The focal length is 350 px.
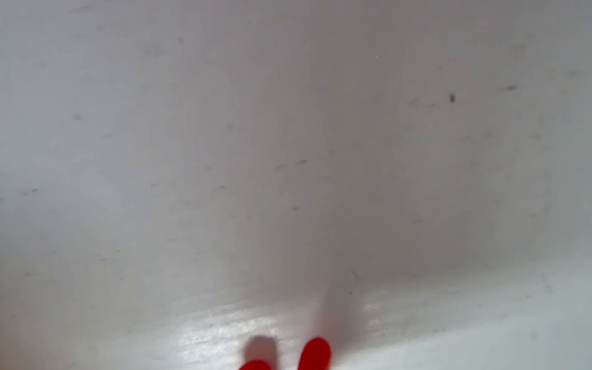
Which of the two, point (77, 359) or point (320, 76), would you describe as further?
point (77, 359)

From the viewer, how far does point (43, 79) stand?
8.5 cm

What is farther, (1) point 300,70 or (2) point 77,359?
(2) point 77,359

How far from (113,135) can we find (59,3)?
0.090ft

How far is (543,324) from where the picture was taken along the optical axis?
95 mm

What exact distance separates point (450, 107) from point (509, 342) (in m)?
0.067

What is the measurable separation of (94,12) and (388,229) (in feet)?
0.274

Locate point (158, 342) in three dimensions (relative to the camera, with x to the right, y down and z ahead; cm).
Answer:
(-4.0, 4.4, 10.3)

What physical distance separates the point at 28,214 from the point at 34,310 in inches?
1.10

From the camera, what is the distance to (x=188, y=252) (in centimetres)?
9.5

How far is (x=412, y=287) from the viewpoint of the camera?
9.5 cm

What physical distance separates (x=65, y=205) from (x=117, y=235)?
0.047 feet

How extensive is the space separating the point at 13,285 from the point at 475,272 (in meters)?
0.128

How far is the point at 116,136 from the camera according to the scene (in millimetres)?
88

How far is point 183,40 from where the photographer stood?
0.082 metres

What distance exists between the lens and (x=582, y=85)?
80 mm

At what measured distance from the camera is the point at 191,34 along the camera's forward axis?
0.082 m

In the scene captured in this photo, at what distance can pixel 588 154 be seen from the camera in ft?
0.274

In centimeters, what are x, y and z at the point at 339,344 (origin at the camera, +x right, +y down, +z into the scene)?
(1.3, 4.4, 10.0)

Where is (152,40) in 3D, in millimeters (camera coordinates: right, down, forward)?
(-32, -30, 82)
